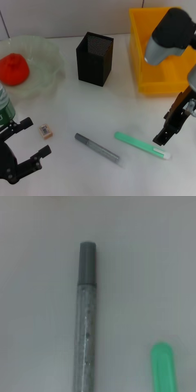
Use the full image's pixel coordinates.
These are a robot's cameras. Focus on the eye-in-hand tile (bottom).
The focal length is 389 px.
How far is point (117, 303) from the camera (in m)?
0.28
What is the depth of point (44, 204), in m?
0.30
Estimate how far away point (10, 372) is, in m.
0.27
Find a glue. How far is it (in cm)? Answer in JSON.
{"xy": [85, 325], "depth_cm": 26.8}
